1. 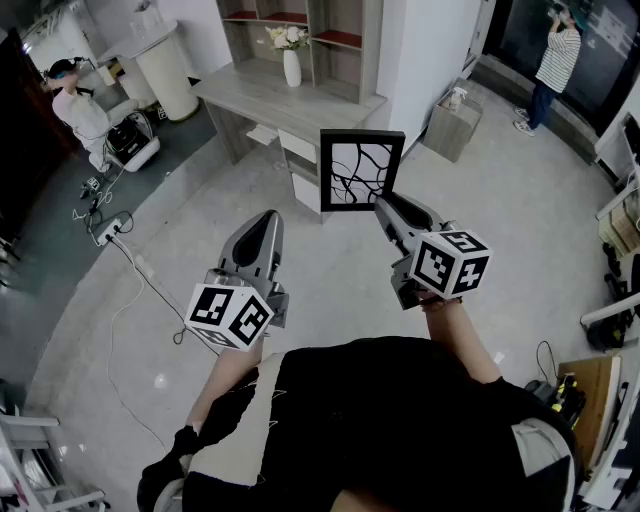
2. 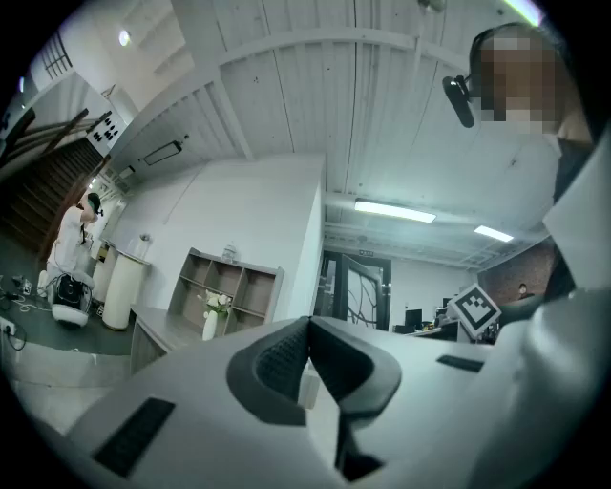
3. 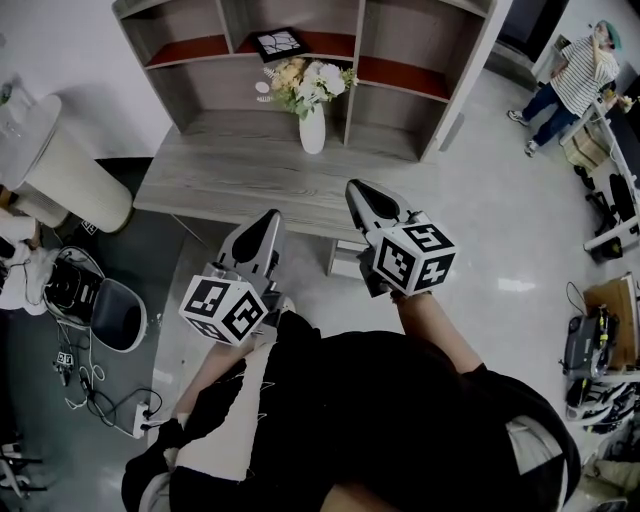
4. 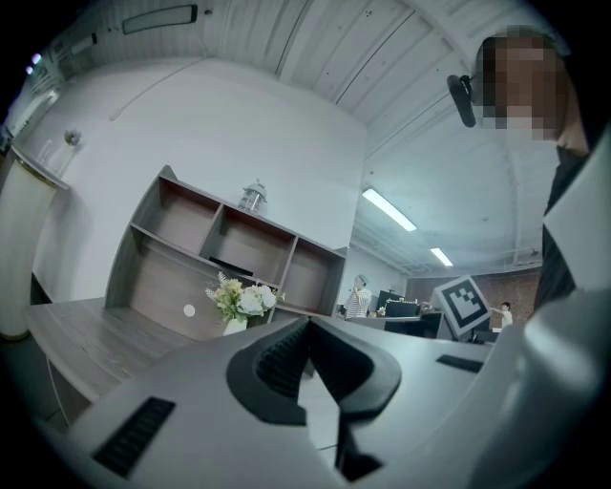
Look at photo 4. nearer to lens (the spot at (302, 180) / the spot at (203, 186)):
The spot at (203, 186).
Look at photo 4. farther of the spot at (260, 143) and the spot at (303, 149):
The spot at (303, 149).
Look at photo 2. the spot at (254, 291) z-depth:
1.00 m.
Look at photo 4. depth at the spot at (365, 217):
2.79 m.
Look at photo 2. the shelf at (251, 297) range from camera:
0.98 m.
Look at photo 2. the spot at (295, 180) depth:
1.48 m.
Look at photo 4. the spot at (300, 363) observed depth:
0.09 m.
